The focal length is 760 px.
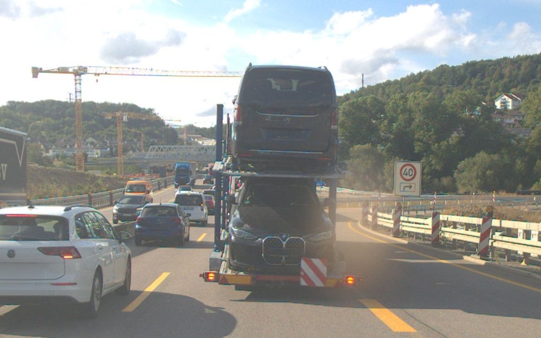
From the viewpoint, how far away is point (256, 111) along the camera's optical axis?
42.1 ft

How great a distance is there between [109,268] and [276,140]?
3.62m

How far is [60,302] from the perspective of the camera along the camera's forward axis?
8.96 meters

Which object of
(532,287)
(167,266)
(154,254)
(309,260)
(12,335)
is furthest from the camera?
(154,254)

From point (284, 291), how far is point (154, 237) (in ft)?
44.1

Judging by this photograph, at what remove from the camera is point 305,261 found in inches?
469

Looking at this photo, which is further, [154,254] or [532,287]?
[154,254]

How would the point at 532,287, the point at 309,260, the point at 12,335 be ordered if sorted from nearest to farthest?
the point at 12,335 → the point at 309,260 → the point at 532,287

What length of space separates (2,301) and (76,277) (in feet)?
2.90

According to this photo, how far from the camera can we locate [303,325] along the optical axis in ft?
31.8

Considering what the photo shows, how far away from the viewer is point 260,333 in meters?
9.11

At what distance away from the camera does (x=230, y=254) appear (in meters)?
14.5

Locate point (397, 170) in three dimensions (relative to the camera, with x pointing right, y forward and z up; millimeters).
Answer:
(6062, 36222, -57)

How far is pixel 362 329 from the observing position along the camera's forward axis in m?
9.62

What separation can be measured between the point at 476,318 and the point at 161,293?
5348mm

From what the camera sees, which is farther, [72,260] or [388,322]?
[388,322]

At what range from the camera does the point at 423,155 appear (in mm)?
36340

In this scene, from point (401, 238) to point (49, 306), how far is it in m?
24.0

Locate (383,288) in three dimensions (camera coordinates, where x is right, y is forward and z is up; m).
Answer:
(2.14, 14.25, -2.15)

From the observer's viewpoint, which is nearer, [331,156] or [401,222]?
[331,156]

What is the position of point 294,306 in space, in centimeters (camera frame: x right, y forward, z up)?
(37, 1177, -204)

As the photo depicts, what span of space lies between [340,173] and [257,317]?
386 centimetres

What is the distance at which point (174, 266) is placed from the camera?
18.5 meters
